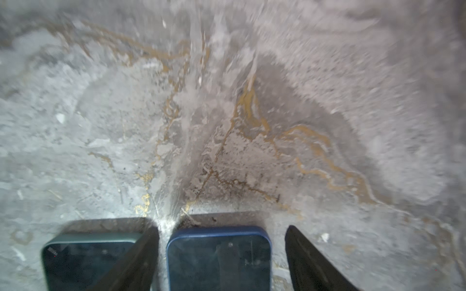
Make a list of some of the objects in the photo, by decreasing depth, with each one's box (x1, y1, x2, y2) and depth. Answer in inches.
1. blue smartphone: [166, 226, 272, 291], 4.4 in
2. green smartphone: [41, 233, 142, 291], 4.2 in

